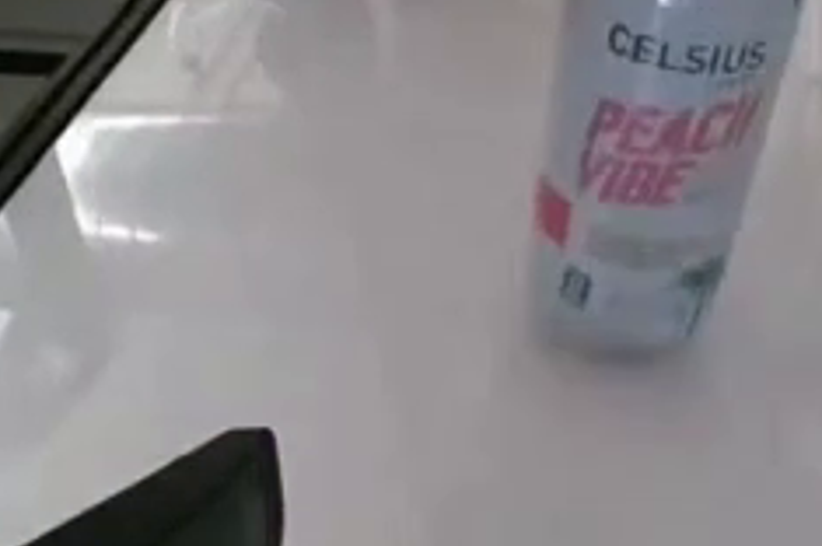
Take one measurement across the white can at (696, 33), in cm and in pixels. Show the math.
Physical size ≈ 5.2 cm
Edges: (564, 7), (787, 51)
Apparent size = √((787 − 564)² + (51 − 7)²) = 227 px
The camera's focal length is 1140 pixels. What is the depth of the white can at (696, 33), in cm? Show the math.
Distance = focal length × physical size ÷ apparent size = 1140 × 5.2 ÷ 227 = 26.1 cm
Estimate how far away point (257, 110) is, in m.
0.429
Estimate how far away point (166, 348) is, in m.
0.343
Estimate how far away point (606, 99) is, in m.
0.266
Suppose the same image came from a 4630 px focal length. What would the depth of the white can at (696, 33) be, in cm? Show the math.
Distance = focal length × physical size ÷ apparent size = 4630 × 5.2 ÷ 227 = 106.1 cm
